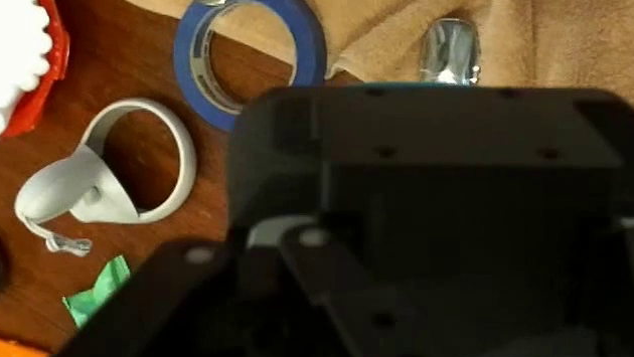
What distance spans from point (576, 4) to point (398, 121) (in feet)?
1.142

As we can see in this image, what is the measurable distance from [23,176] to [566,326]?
0.550 metres

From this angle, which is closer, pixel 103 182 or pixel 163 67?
pixel 103 182

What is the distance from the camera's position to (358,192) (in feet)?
0.452

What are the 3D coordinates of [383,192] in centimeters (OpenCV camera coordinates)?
(1.2, 0.2, 13.8)

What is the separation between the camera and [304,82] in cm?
50.0

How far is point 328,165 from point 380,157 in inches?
0.39

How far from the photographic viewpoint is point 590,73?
46.5 cm

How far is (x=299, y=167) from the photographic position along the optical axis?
5.88 inches

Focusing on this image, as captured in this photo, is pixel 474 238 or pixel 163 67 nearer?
pixel 474 238

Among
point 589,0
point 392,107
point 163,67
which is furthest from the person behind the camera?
point 163,67

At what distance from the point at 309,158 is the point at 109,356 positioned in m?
0.065

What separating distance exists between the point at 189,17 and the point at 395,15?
14.5 cm

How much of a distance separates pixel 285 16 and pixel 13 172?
11.14 inches

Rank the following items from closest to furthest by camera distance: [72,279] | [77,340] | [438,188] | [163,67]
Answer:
[77,340], [438,188], [163,67], [72,279]

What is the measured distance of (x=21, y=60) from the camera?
1.697 feet

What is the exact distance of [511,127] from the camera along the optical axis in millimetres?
154

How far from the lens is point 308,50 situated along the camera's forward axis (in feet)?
1.617

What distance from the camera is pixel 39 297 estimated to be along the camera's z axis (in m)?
0.630

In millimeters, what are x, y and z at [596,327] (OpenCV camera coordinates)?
(52, 28, 142)

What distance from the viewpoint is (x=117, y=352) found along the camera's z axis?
0.097m

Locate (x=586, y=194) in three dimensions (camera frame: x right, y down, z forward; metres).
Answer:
(0.051, 0.003, 0.142)
